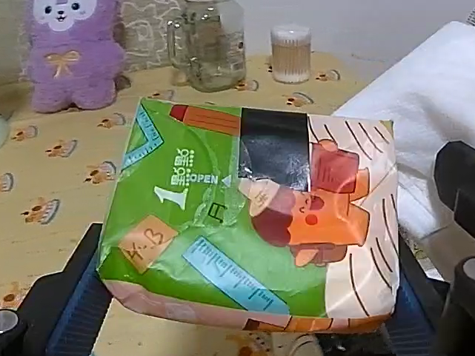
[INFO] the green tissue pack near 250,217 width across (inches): 2.8
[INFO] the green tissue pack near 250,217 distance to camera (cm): 10.6
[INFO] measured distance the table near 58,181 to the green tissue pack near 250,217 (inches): 15.2
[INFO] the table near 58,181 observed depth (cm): 43.9
